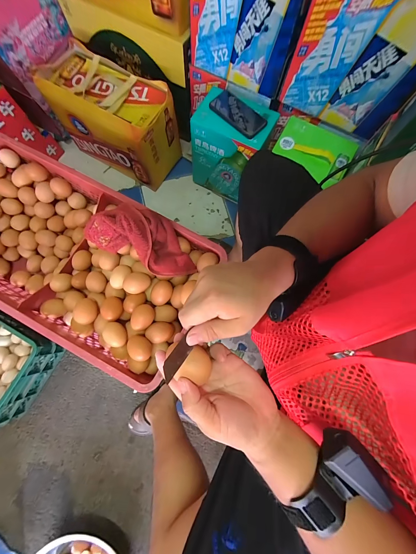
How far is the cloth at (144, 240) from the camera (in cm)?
47.9
